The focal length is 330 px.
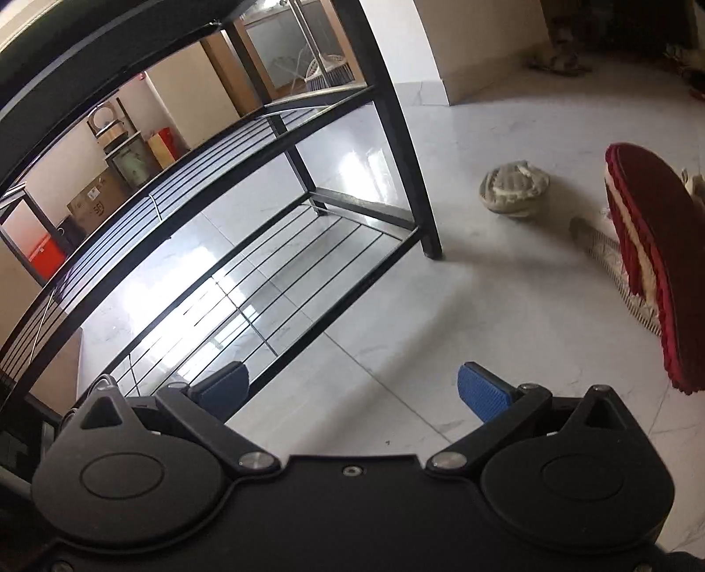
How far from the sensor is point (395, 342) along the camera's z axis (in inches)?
15.30

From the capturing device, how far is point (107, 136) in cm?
188.6

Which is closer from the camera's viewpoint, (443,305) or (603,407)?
(603,407)

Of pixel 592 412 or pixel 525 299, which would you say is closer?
pixel 592 412

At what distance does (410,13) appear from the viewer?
27.84 inches

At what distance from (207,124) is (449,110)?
1930 millimetres

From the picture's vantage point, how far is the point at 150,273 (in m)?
0.836

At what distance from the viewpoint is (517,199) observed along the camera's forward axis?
361 mm

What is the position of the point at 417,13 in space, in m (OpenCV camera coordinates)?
(0.183, -0.805, 0.691)

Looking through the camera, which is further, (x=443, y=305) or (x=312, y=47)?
(x=312, y=47)

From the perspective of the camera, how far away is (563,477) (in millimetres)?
45

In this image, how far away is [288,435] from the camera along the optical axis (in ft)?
1.141

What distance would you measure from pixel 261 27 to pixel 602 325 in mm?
2815

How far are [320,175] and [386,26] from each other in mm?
584

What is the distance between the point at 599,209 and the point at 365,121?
852 millimetres

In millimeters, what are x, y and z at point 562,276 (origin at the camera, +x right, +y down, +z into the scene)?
(264, -17, 358)

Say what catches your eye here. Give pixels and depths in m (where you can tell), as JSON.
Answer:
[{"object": "beige knitted shoe", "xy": [513, 189], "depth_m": 0.375}, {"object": "pale woven shoe", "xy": [599, 247], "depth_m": 0.317}, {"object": "dark red fringed slipper", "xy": [652, 264]}]

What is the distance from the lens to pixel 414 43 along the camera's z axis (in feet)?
2.606
